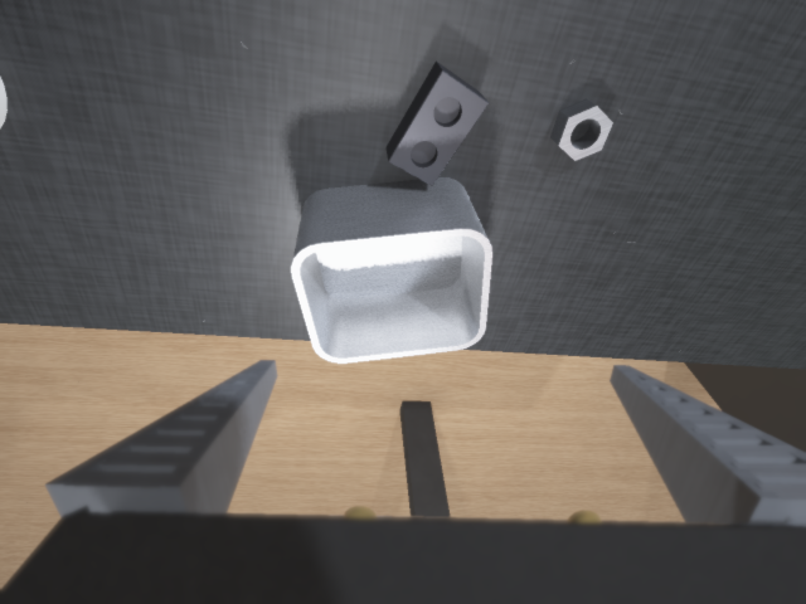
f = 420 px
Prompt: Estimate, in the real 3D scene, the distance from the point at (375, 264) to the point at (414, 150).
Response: 10.6 cm

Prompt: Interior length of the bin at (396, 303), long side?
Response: 11.9 cm

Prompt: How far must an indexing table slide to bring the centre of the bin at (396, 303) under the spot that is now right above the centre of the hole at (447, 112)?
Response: 11.6 cm

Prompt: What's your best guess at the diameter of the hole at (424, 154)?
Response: 1.8 cm

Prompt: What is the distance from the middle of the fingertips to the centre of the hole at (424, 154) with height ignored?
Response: 2.4 cm

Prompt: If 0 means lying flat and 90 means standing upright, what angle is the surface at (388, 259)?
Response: 0 deg

